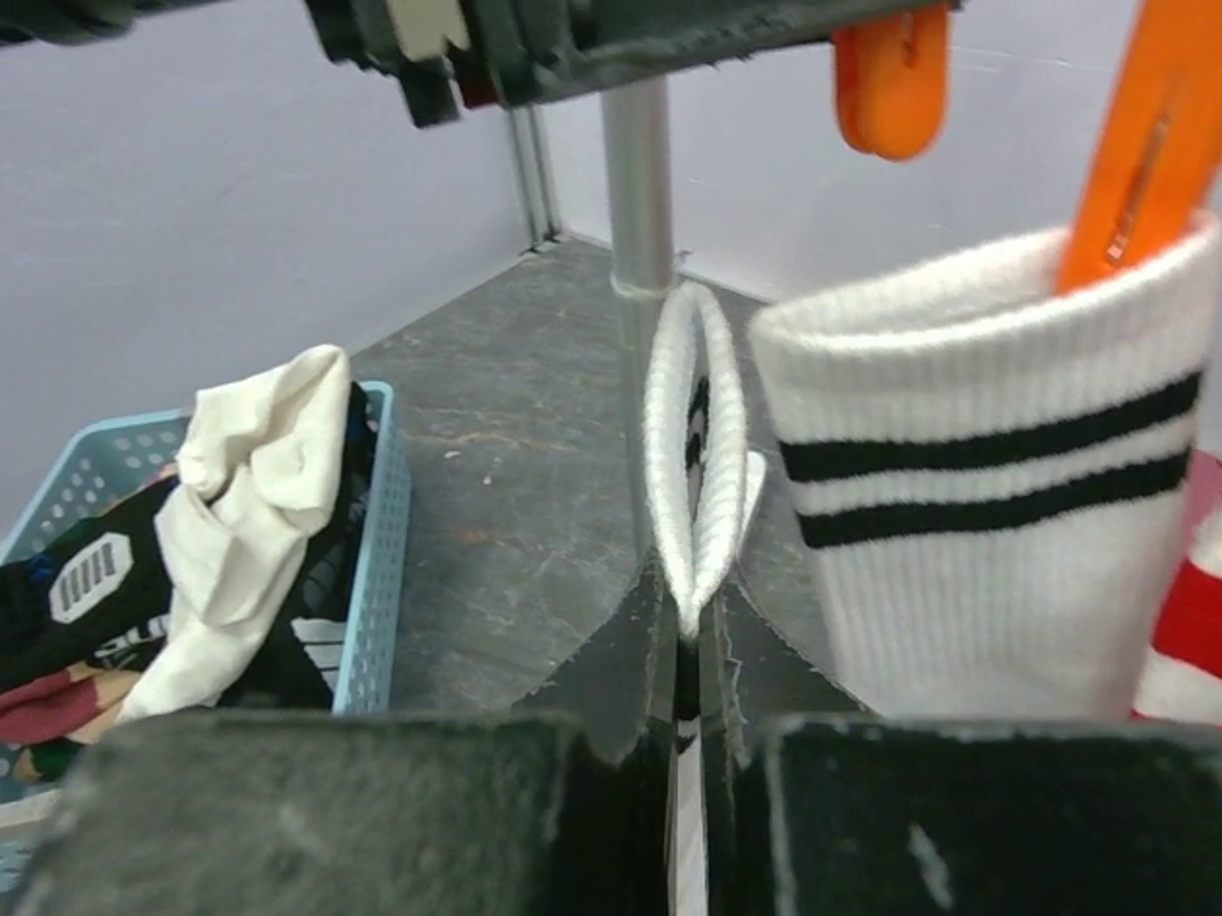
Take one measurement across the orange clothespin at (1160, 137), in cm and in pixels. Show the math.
Actual size ~ 1.6 cm
Edges: (1109, 116), (1221, 164)
Size in the image = sqrt((1221 - 1109)**2 + (164 - 116)**2) = 122 px
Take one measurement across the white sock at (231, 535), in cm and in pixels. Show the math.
Actual size ~ 7.9 cm
Edges: (160, 511), (301, 559)
Size in the image = sqrt((301 - 160)**2 + (559 - 511)**2) = 149 px
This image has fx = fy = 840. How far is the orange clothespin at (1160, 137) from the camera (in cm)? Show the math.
Distance from the camera = focal length * actual size / size in the image = 840 * 1.6 / 122 = 11.0 cm
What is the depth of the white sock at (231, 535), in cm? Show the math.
Distance from the camera = focal length * actual size / size in the image = 840 * 7.9 / 149 = 44.5 cm
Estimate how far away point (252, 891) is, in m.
0.029
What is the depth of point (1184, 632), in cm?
14.6
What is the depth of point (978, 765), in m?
0.032
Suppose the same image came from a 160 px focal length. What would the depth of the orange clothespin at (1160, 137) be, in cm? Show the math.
Distance from the camera = focal length * actual size / size in the image = 160 * 1.6 / 122 = 2.1 cm
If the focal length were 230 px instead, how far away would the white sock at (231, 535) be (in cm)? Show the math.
Distance from the camera = focal length * actual size / size in the image = 230 * 7.9 / 149 = 12.2 cm
